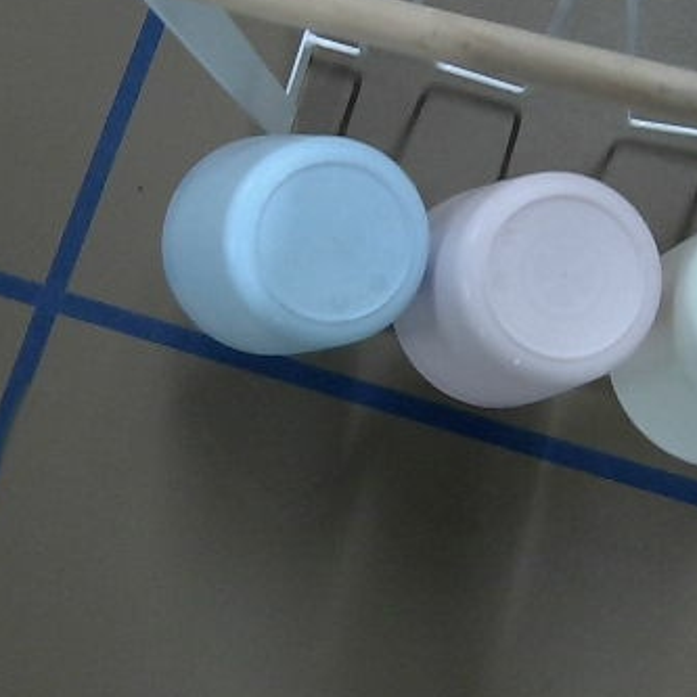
The estimated depth of the pink cup from the camera is 0.25 m.
Measured across, the pink cup comes to 0.06 m.
